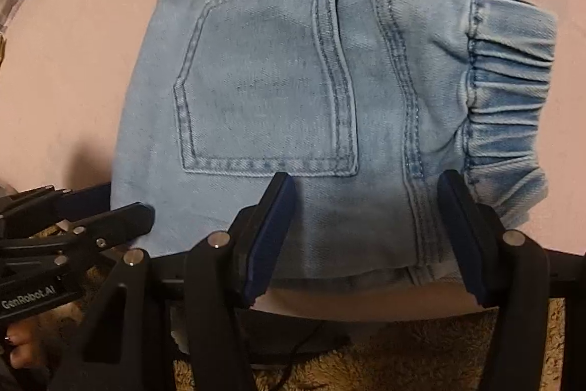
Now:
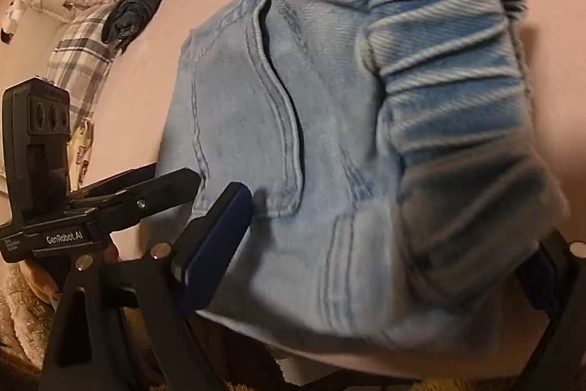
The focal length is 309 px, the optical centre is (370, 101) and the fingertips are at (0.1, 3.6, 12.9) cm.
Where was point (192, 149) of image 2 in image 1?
[171, 94]
